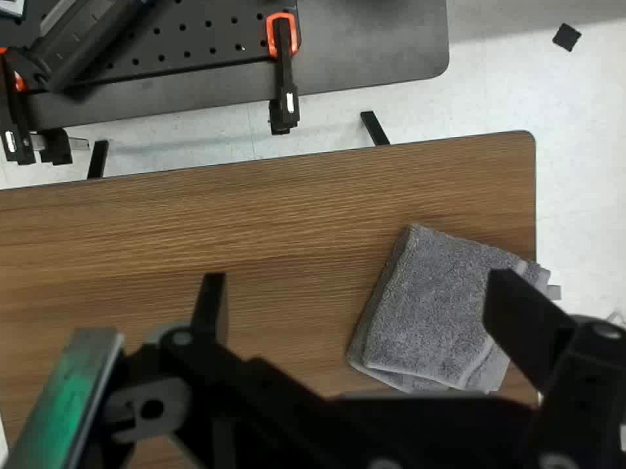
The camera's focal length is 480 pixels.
closest to cam between the black bench at (174, 97) and pixel (603, 144)?
Should be the black bench at (174, 97).
Give the depth of the brown tabletop at (174, 227) relative to the camera.
It's about 21 inches away.
Which is the more faraway one, pixel (73, 348) or pixel (576, 70)?
It's pixel (576, 70).
Which is further off, pixel (422, 34) or pixel (422, 438)?
I think pixel (422, 34).
I need the actual distance from the brown tabletop at (174, 227) to pixel (603, 144), not the on-screen one.
Around 49 inches, point to point.
